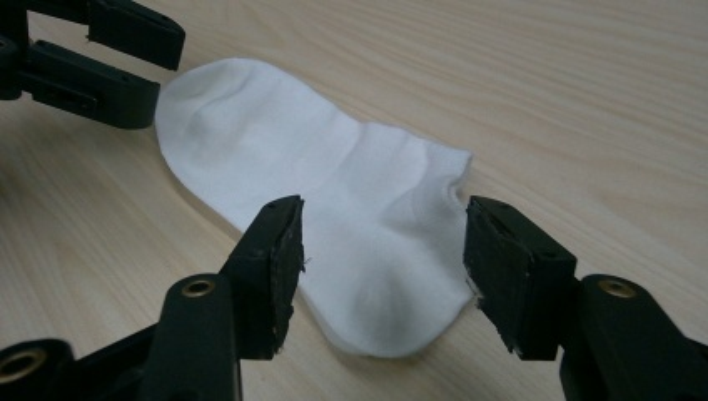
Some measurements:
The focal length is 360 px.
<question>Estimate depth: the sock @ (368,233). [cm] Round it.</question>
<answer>15 centimetres</answer>
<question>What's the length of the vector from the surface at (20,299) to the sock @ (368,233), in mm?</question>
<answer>162 millimetres</answer>
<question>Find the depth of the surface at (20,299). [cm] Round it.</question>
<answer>17 centimetres</answer>
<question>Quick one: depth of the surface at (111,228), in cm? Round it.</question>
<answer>18 centimetres</answer>
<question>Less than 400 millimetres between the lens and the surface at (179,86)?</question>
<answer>yep</answer>
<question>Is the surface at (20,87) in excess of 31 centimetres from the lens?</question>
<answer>nope</answer>
